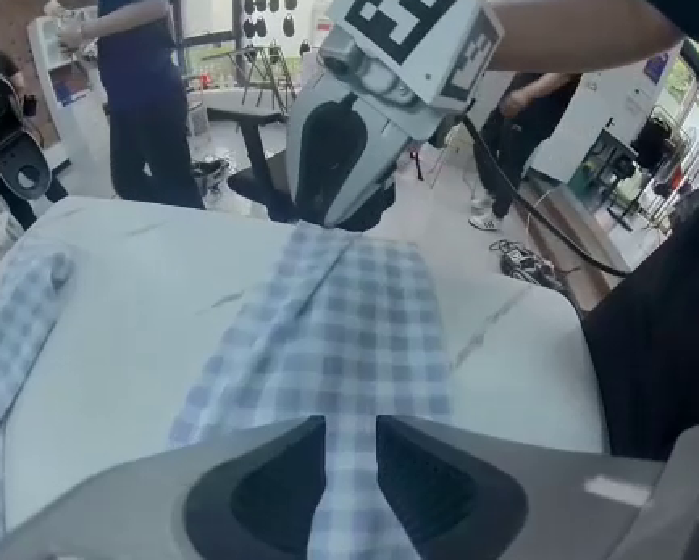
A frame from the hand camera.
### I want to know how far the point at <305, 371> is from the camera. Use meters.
I'd say 0.138 m.

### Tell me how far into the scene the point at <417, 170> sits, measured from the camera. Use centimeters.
Depth: 207.3 cm.

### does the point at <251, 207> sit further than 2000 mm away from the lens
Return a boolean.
False

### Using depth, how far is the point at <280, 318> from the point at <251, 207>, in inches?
I get 60.8 in.

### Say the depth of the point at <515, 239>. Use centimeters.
167.6 cm, roughly.

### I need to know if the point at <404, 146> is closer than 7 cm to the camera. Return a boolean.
False

